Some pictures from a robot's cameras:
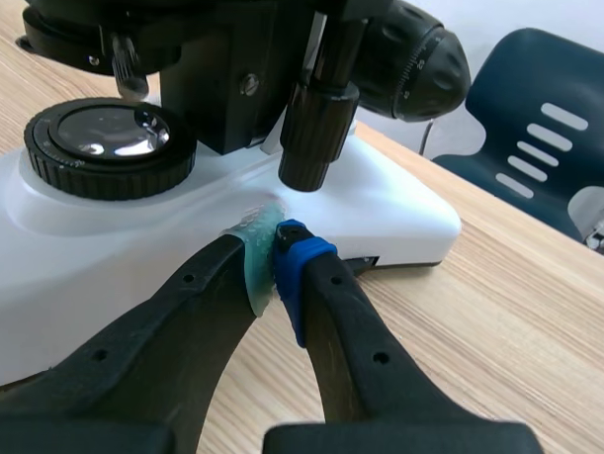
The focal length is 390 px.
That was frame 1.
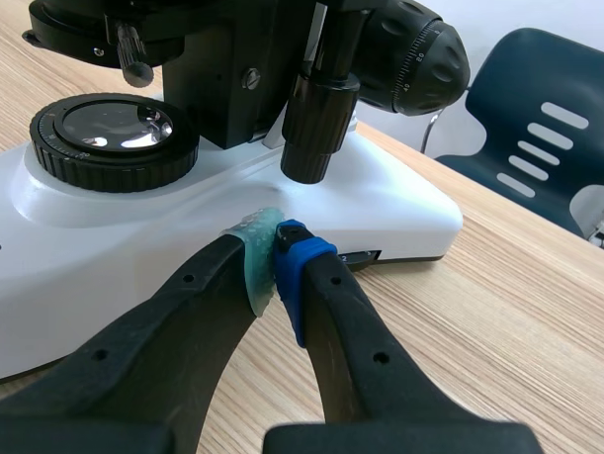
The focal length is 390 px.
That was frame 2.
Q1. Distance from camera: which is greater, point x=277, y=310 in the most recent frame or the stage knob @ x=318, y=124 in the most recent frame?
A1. point x=277, y=310 in the most recent frame

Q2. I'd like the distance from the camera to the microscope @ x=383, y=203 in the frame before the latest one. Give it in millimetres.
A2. approximately 233 mm

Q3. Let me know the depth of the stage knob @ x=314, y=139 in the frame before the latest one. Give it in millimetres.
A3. approximately 152 mm

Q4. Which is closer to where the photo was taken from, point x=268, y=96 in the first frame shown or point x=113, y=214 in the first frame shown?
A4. point x=113, y=214 in the first frame shown

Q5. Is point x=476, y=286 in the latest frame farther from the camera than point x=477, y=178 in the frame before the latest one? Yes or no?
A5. no

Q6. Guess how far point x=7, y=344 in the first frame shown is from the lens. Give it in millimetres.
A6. approximately 139 mm

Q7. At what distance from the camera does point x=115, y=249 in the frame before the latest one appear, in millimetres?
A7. approximately 147 mm

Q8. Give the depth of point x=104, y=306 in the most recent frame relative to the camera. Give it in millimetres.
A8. approximately 156 mm

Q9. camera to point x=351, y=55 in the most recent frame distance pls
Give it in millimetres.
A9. approximately 143 mm

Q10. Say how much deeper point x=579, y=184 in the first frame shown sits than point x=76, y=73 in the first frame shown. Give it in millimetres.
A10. approximately 577 mm

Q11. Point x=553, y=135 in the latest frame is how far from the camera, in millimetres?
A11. approximately 924 mm

